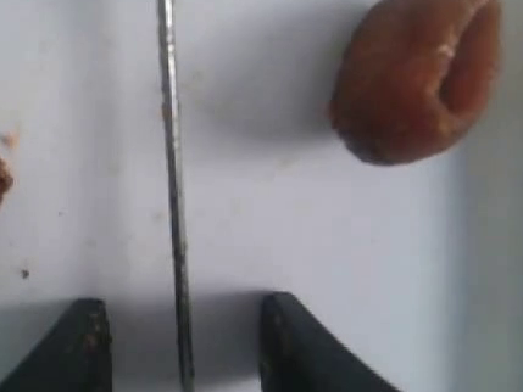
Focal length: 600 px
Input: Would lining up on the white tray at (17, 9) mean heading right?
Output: no
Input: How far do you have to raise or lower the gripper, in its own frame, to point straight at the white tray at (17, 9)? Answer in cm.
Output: 6.4 centimeters up
